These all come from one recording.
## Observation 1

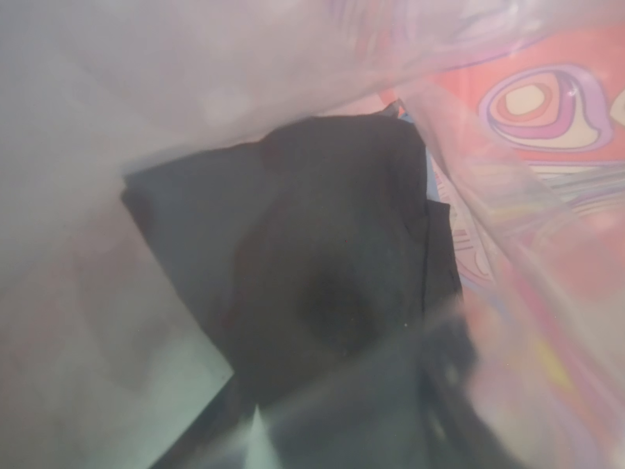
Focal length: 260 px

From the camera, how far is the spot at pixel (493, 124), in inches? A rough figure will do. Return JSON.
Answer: {"estimate_in": 17}
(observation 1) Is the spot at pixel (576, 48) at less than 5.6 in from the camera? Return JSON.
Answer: {"estimate": false}
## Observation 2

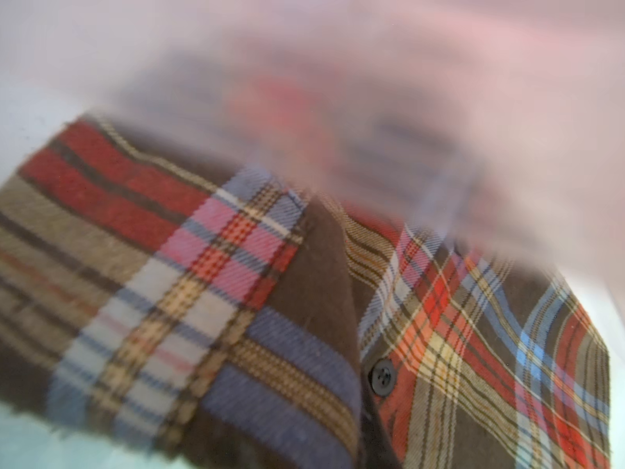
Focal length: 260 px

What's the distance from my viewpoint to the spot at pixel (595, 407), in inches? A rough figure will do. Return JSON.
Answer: {"estimate_in": 7}
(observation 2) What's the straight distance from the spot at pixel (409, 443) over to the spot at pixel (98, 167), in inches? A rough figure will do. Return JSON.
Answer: {"estimate_in": 6}
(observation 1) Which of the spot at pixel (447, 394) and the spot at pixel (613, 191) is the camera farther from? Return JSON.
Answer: {"estimate": "spot at pixel (613, 191)"}
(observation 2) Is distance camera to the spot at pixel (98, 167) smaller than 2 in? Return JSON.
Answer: {"estimate": false}
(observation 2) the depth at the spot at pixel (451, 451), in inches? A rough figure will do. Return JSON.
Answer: {"estimate_in": 5}
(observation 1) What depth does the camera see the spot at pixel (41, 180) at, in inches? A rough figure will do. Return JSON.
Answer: {"estimate_in": 4}
